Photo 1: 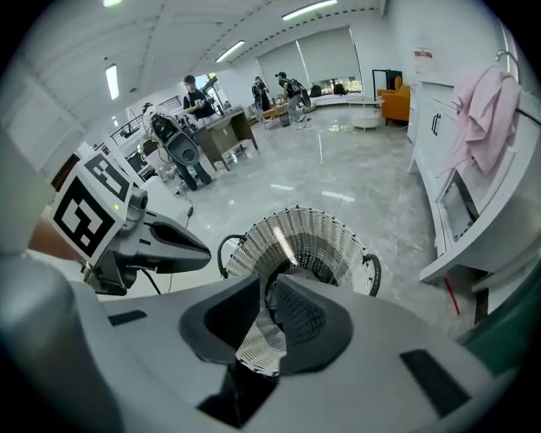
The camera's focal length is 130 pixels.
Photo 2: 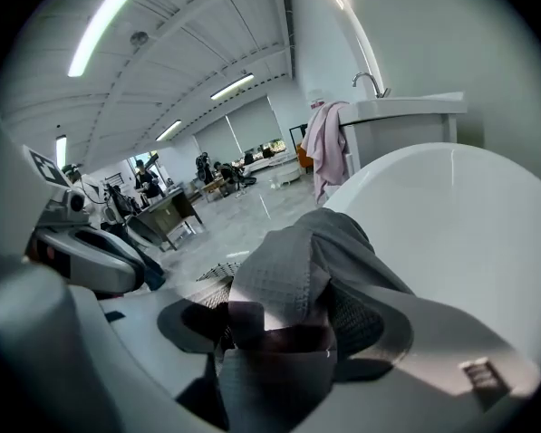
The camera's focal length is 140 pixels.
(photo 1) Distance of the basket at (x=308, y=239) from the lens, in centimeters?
53.8
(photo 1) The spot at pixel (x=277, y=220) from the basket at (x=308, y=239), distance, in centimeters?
17.5
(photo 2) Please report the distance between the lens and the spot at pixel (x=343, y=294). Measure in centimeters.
6.1
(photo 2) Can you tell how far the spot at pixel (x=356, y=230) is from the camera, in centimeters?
13.0
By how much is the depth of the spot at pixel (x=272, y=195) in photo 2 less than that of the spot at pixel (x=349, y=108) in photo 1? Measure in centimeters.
42.9
